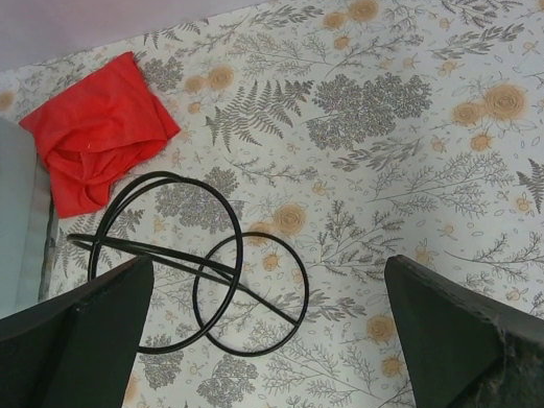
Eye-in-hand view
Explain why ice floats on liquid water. Ice floats because it is less dense than liquid water.
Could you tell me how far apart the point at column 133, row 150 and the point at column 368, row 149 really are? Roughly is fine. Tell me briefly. Straight line: 316 mm.
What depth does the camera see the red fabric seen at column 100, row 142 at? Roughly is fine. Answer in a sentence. I'd say 564 mm.
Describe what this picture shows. A crumpled red cloth and a loosely coiled black cable lie on a pale surface with a floral and fern pattern, with dark gripper fingers at the bottom corners.
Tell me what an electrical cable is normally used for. Carrying power or signals.
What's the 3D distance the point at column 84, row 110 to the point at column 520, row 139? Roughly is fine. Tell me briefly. Just about 562 mm.
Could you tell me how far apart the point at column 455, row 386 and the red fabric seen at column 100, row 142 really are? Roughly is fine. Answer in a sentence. My estimate is 562 mm.
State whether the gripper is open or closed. The gripper is open.
